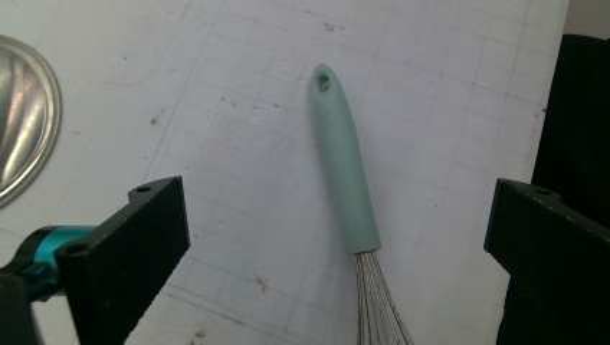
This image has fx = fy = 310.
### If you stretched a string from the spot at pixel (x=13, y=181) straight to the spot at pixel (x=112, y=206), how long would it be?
Straight line: 7.2 centimetres.

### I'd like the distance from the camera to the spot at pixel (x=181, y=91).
Close to 22.8 centimetres.

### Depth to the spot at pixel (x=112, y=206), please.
21.3 centimetres or so.

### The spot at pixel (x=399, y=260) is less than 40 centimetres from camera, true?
Yep

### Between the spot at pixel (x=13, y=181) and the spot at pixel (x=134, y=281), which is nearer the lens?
Looks like the spot at pixel (x=134, y=281).

